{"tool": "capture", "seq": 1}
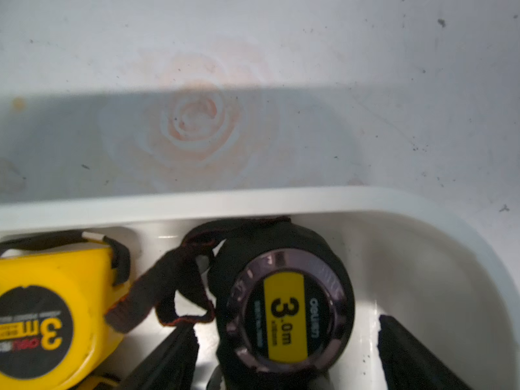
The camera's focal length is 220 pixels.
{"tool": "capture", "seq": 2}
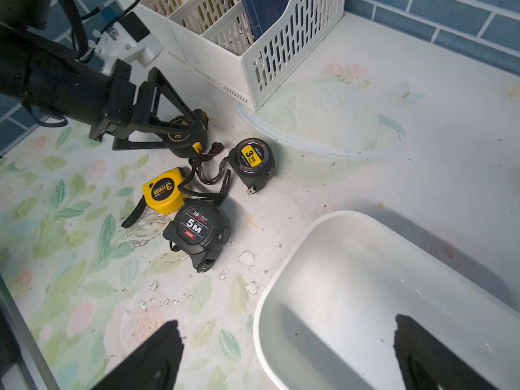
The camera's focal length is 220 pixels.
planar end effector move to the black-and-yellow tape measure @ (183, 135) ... Left by 5.6 in and up by 1.0 in.
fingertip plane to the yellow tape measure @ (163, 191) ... 8.5 in.
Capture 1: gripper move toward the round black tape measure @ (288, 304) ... Right by 0.1 in, up by 0.7 in and back by 0.2 in.
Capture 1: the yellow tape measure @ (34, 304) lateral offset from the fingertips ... Left by 3.9 in.
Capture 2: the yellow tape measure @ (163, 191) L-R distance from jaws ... Left by 6.6 in.
